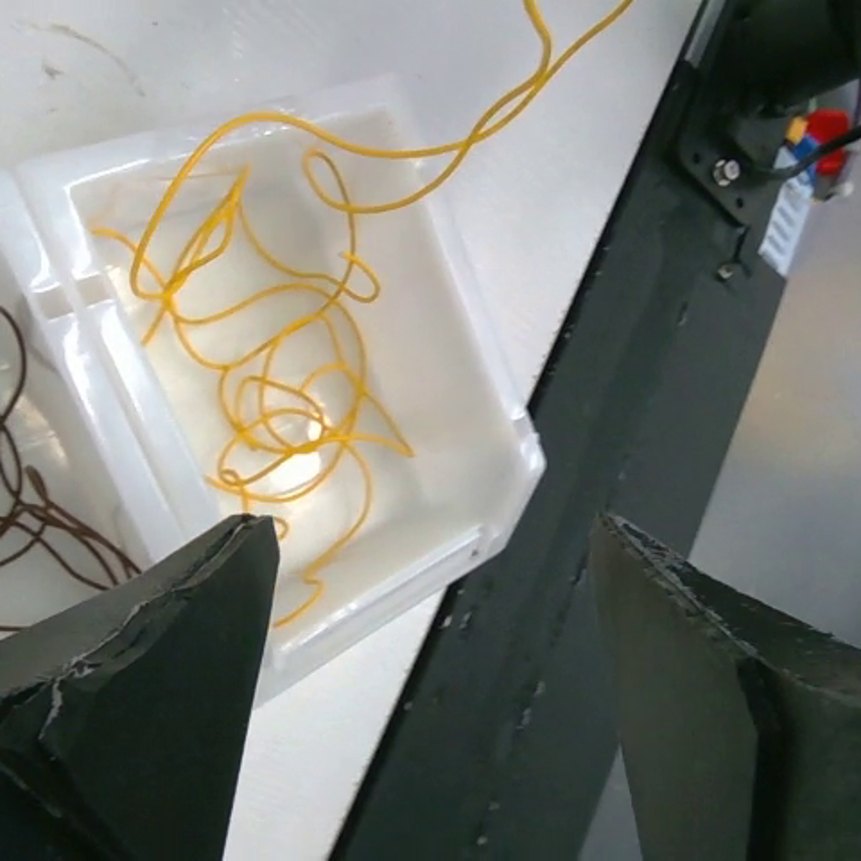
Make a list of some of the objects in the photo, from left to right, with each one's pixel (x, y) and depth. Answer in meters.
yellow cord: [286, 440], 0.303 m
white plastic bin: [436, 363], 0.294 m

